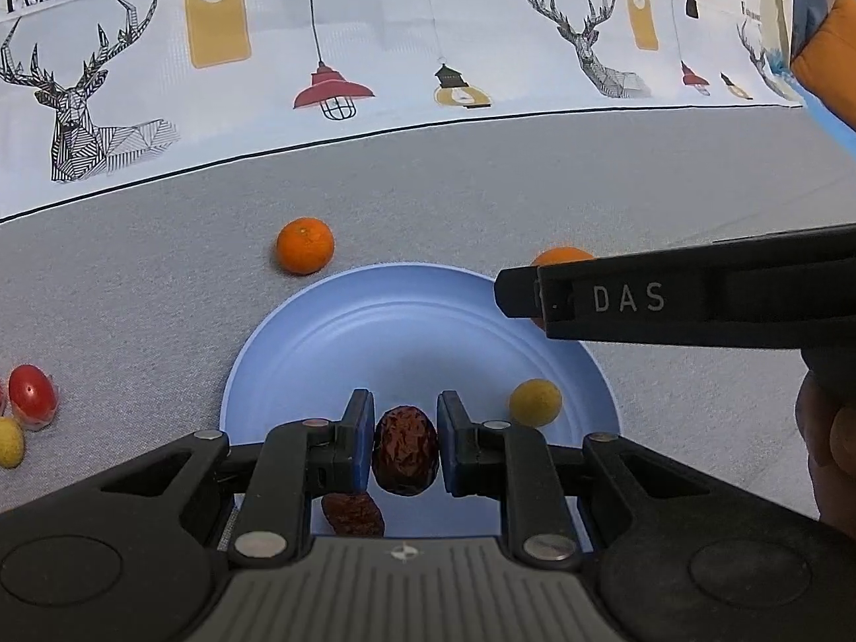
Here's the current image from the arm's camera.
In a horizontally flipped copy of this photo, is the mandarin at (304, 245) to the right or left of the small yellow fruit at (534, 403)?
right
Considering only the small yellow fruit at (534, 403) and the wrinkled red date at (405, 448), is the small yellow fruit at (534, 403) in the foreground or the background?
the background
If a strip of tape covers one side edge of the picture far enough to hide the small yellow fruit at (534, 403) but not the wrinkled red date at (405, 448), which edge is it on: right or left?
right
